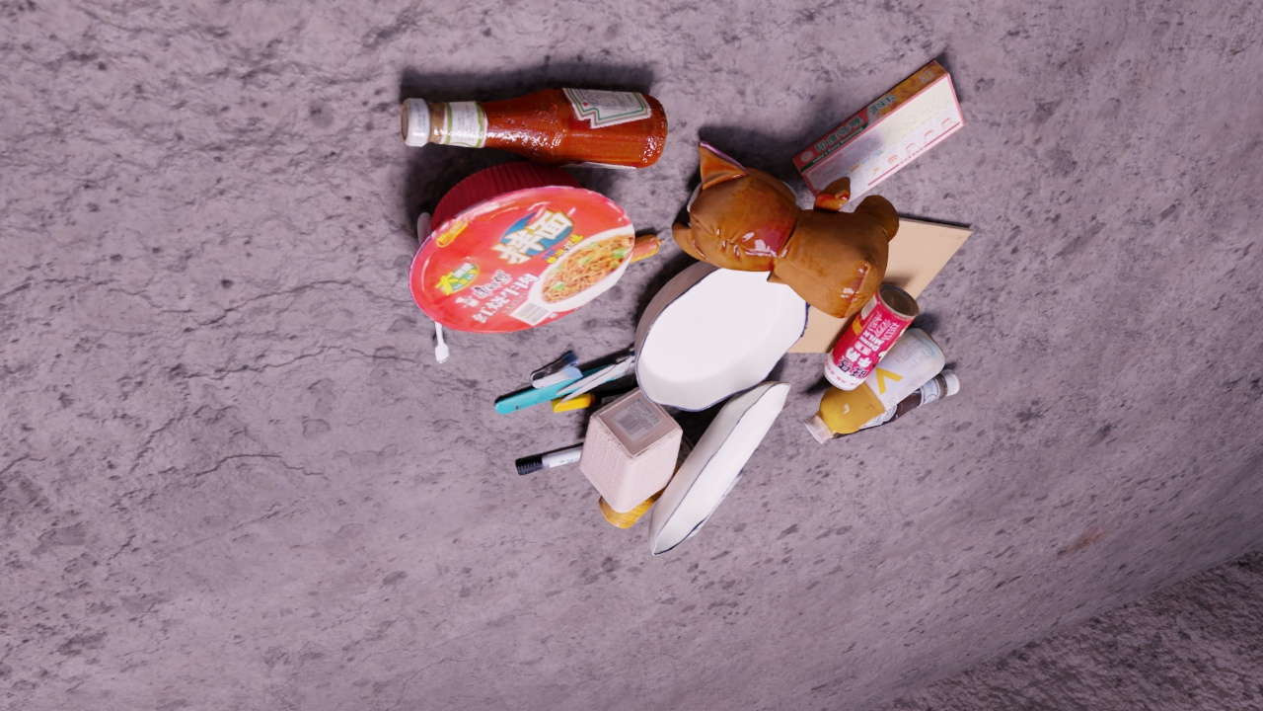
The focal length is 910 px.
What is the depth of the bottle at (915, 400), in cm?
124.0
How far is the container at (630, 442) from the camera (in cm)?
104.0
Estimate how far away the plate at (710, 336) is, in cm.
97.1
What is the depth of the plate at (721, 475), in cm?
110.4
